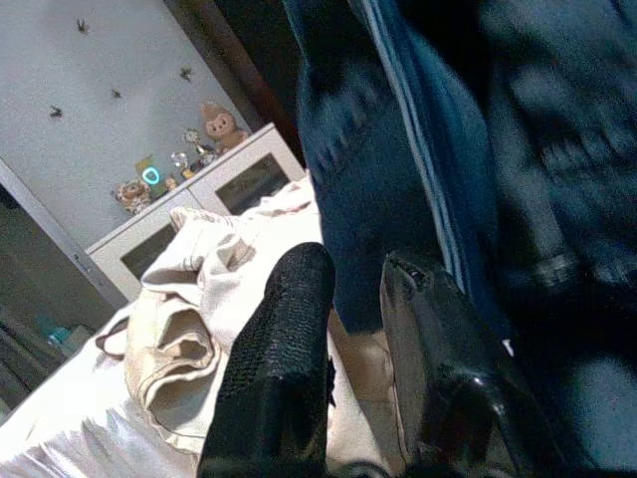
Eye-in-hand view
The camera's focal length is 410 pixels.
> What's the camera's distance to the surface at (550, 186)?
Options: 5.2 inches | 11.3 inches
5.2 inches
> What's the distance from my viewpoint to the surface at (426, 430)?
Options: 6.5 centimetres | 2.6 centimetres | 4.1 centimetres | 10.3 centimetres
6.5 centimetres
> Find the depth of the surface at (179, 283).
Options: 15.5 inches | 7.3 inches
15.5 inches
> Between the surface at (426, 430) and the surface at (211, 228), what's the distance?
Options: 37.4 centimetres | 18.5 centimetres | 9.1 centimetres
37.4 centimetres
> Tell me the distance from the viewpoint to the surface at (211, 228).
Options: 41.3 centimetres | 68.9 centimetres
41.3 centimetres
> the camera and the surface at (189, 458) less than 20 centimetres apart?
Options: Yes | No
No
